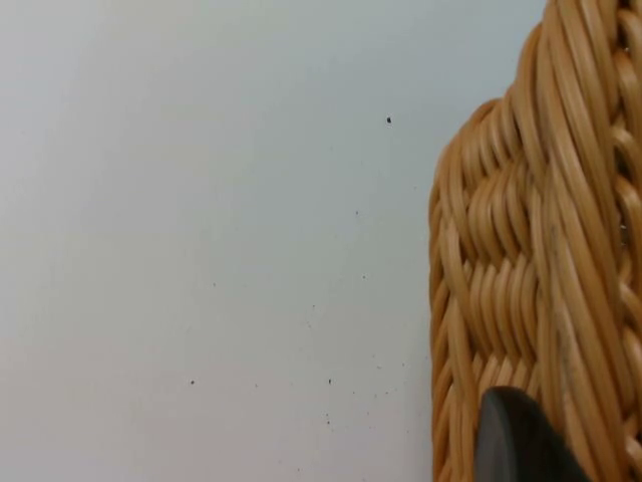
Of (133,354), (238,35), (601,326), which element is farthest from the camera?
(238,35)

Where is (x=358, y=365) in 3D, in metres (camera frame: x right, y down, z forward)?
(0.013, 0.043, 0.234)

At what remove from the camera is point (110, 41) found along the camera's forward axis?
224 mm

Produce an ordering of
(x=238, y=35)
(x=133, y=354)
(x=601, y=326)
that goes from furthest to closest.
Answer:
(x=238, y=35), (x=133, y=354), (x=601, y=326)

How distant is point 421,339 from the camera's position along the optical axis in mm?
248

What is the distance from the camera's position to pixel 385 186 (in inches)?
10.69

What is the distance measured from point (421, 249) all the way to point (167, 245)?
0.110 m

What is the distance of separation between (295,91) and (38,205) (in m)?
0.115

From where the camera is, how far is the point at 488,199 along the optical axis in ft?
0.470

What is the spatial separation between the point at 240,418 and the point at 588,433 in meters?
0.131

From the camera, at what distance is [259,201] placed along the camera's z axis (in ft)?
0.778

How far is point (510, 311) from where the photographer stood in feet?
0.447

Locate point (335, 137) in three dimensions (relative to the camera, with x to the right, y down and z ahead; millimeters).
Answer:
(5, -50, 266)

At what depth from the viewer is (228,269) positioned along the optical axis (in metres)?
0.222

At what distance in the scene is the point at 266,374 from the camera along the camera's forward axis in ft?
0.718

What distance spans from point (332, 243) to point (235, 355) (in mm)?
62

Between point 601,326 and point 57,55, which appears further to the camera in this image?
point 57,55

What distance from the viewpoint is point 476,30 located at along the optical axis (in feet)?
1.104

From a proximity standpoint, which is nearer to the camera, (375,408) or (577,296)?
(577,296)

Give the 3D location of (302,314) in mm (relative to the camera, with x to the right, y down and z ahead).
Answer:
(-8, 24, 233)

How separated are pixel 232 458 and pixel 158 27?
160 millimetres

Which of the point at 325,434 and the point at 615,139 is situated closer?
the point at 615,139
